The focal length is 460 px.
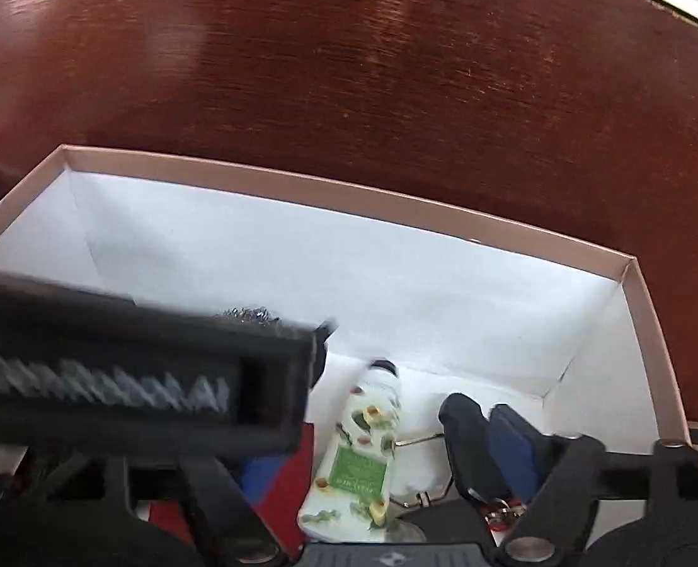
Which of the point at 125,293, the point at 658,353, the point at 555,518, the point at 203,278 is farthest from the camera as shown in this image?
the point at 125,293

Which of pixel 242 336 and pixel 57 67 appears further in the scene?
pixel 57 67

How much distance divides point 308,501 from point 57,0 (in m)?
0.271

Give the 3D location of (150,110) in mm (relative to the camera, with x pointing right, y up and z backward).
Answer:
(-99, 85, -207)

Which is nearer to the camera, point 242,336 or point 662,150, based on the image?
point 242,336

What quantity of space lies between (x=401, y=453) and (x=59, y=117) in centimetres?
26.3

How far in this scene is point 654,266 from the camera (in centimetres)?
20.7

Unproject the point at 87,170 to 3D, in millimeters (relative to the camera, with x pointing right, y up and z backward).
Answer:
(-141, 61, -220)

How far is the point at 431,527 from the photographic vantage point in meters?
0.189

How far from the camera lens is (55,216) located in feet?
0.726

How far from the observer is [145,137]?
0.710ft

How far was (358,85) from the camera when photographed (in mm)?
185

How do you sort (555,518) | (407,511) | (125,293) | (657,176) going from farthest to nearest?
(125,293) → (407,511) → (657,176) → (555,518)

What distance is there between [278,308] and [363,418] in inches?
3.10

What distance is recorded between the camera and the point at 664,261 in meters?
0.204

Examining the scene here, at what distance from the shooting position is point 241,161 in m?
0.218

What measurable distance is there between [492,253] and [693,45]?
135mm

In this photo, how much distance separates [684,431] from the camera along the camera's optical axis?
129mm

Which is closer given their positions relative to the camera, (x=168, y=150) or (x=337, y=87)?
(x=337, y=87)

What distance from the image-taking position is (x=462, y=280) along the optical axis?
22.6 cm

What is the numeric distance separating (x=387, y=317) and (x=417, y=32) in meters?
0.147

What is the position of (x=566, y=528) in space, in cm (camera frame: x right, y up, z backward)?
(3.1, -3.6, -5.7)

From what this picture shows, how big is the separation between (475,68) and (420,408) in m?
0.179
